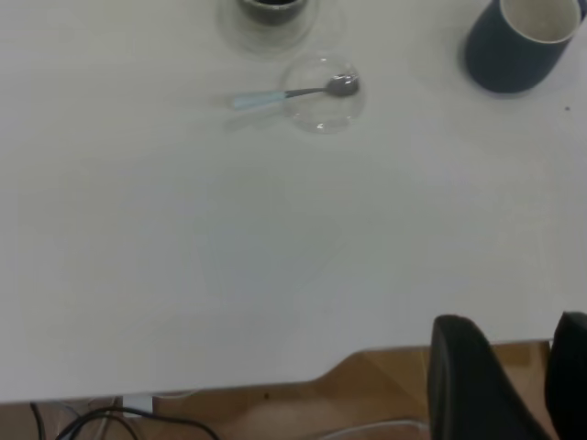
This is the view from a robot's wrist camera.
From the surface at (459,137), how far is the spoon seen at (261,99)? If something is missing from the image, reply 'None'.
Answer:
~20.4 centimetres
